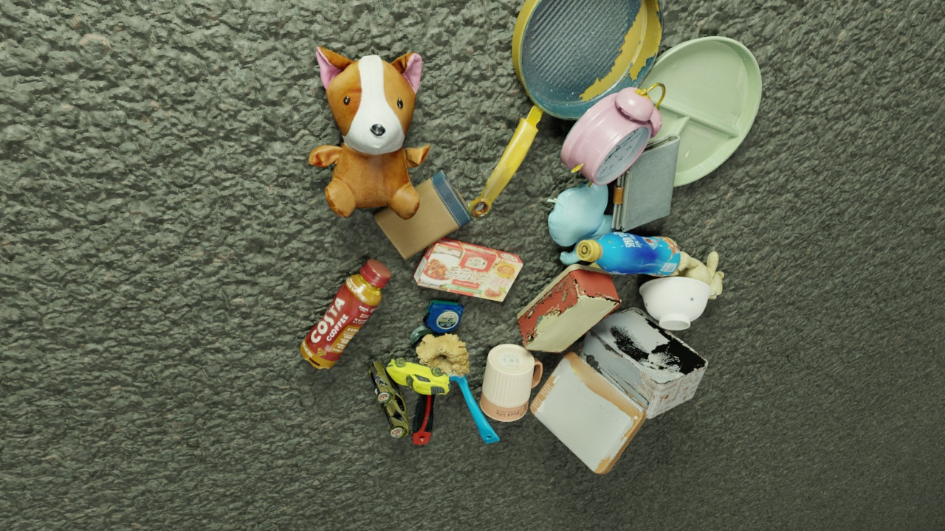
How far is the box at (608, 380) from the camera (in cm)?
112.6
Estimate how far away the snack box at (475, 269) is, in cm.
101.3
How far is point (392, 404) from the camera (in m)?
1.06
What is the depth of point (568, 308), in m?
1.02
